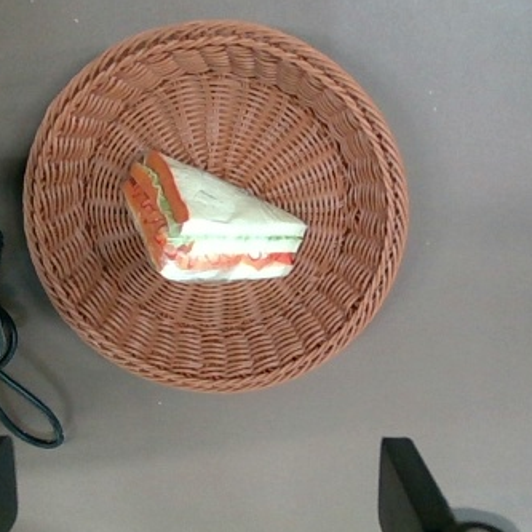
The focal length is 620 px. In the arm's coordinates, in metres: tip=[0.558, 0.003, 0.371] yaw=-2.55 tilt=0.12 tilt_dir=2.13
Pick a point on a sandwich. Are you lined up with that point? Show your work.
Sandwich: pixel (213, 224)
Spot straight below the gripper: (230, 207)
Offset right in the picture ≈ -0.011 m
Offset up in the picture ≈ -0.005 m
Picture right, in the arm's axes = (cos(yaw), sin(yaw)) = (cos(-2.55), sin(-2.55)) = (-0.830, -0.558)
Picture up, in the arm's axes = (-sin(yaw), cos(yaw)) = (0.558, -0.830)
Move = offset right × picture right + offset up × picture up = -0.011 × (-0.830, -0.558) + (-0.005) × (0.558, -0.830) = (0.006, 0.010) m
Goal = tip + move = (0.558, 0.003) + (0.006, 0.010) = (0.564, 0.013) m
Length of the move = √(0.006² + 0.010²) = 0.012 m
Lined up (within 0.02 m)? 0.012 < 0.02, so yes
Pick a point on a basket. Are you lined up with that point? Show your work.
Basket: pixel (347, 258)
Spot straight below the gripper: (230, 207)
Offset right in the picture ≈ 0.095 m
Offset up in the picture ≈ -0.061 m
Picture right, in the arm's axes = (cos(yaw), sin(yaw)) = (cos(-2.55), sin(-2.55)) = (-0.830, -0.558)
Picture up, in the arm's axes = (-sin(yaw), cos(yaw)) = (0.558, -0.830)
Move = offset right × picture right + offset up × picture up = 0.095 × (-0.830, -0.558) + (-0.061) × (0.558, -0.830) = (-0.113, -0.002) m
Goal = tip + move = (0.558, 0.003) + (-0.113, -0.002) = (0.445, 0.001) m
Length of the move = √((-0.113)² + (-0.002)²) = 0.113 m
Lined up (within 0.02 m)? 0.113 ≥ 0.02, so no
